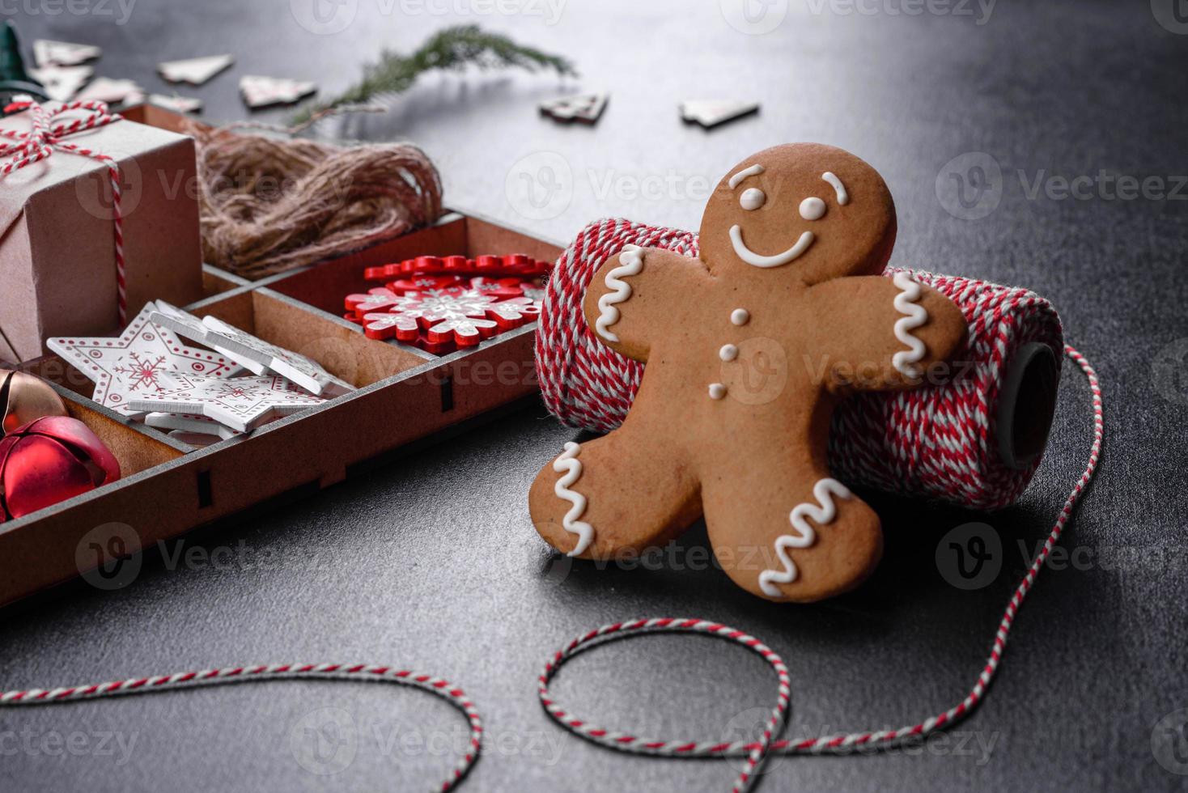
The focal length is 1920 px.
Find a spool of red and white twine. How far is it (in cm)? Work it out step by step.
Pixel: (863, 423)
Opposite edges: (540, 327), (1049, 419)
Apparent size = sqrt((1049 - 540)**2 + (419 - 327)**2) = 517 px
Real size ~ 10.3 cm
Distance = focal length * real size / apparent size = 1920 * 10.3 / 517 = 38.3 cm
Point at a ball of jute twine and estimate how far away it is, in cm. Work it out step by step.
Pixel: (306, 197)
Opposite edges: (198, 202), (441, 192)
Apparent size = sqrt((441 - 198)**2 + (202 - 192)**2) = 243 px
Real size ~ 6.4 cm
Distance = focal length * real size / apparent size = 1920 * 6.4 / 243 = 50.6 cm
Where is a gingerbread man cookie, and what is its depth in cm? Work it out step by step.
Pixel: (750, 379)
Opposite edges: (660, 543), (857, 158)
Apparent size = sqrt((857 - 660)**2 + (543 - 158)**2) = 432 px
Real size ~ 8.5 cm
Distance = focal length * real size / apparent size = 1920 * 8.5 / 432 = 37.8 cm
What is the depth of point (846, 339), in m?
0.370
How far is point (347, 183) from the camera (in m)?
0.507
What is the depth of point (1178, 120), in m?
0.690
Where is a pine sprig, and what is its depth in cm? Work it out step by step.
Pixel: (441, 58)
Opposite edges: (294, 120), (565, 58)
Apparent size = sqrt((565 - 294)**2 + (120 - 58)**2) = 278 px
Real size ~ 10.2 cm
Distance = focal length * real size / apparent size = 1920 * 10.2 / 278 = 70.4 cm
